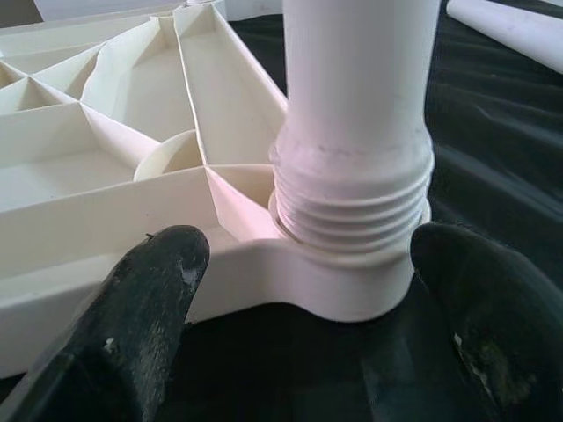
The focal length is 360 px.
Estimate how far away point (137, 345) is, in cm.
6.1
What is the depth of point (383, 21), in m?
0.07
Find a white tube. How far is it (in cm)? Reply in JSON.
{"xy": [353, 157], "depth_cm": 8.8}
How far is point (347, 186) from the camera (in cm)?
8.9
